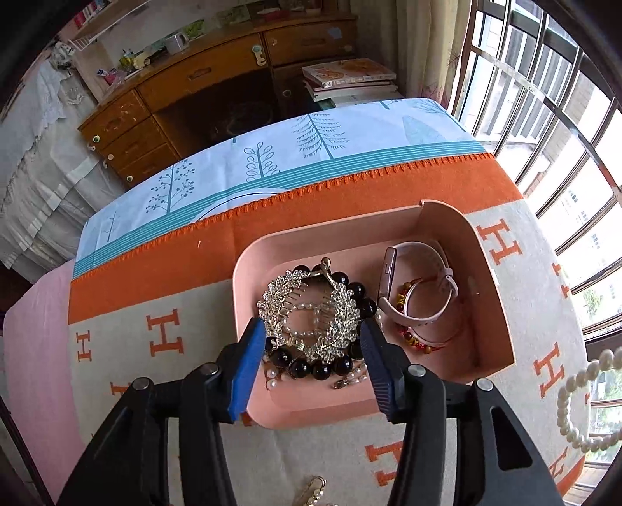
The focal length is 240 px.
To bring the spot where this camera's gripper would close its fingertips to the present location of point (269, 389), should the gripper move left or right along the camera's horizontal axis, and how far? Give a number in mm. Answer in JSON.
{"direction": "left", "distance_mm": 30}

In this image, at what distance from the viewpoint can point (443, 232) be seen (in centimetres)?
16.9

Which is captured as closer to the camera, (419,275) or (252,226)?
(419,275)

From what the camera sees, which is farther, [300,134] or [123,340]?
[300,134]

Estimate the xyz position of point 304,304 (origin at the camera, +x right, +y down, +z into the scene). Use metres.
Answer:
(-0.004, 0.031, 0.184)

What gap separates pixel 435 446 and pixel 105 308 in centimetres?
33.8

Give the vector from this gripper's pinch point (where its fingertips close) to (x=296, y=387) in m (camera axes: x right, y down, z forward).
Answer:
(-0.009, 0.058, 0.032)

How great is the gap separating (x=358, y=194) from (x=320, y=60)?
796 mm

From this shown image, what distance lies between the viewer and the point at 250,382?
8.1cm

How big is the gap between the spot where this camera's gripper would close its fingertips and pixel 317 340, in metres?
0.039

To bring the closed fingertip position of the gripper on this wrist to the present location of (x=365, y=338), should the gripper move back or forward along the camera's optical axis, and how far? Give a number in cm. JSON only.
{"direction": "back", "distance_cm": 2.8}

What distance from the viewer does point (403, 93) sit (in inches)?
21.43

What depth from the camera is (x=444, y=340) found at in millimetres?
158

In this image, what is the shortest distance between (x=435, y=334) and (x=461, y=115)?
0.871m

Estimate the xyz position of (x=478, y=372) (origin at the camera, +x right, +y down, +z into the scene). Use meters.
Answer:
(0.127, 0.081, 0.133)

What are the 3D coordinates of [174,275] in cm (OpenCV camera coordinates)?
(-13.8, 1.2, 21.7)

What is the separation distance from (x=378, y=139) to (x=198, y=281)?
258 millimetres

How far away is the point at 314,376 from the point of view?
0.510 feet

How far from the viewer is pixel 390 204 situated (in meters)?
0.214

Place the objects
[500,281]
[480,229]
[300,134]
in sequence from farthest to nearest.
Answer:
[300,134] > [480,229] > [500,281]

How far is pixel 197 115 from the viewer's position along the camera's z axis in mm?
823

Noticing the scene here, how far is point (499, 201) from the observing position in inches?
7.87

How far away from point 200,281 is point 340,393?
0.158 meters

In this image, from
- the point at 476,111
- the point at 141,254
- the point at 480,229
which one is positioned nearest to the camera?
the point at 480,229

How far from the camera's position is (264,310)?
0.549ft

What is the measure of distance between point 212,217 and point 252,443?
0.718ft

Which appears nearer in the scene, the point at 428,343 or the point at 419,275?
the point at 428,343
